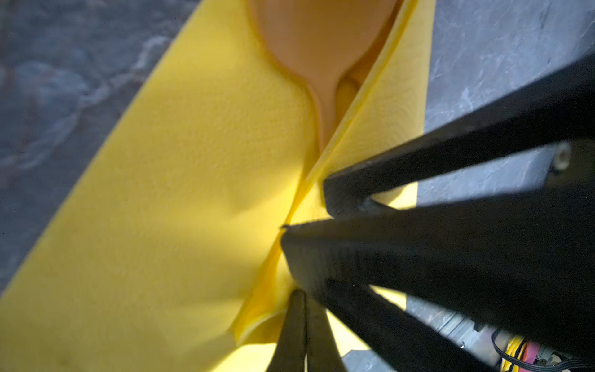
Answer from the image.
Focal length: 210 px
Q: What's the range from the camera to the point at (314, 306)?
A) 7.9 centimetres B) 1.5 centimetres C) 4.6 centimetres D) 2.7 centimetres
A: A
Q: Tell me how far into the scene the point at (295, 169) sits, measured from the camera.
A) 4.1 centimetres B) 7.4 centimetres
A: B
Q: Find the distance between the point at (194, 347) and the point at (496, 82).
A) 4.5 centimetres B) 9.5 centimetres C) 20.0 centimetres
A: C
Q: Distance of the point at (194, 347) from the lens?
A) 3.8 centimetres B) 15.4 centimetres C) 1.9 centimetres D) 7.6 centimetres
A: D
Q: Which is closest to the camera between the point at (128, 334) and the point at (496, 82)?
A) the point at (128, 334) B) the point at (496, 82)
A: A
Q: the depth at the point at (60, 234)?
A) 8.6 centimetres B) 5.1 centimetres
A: B
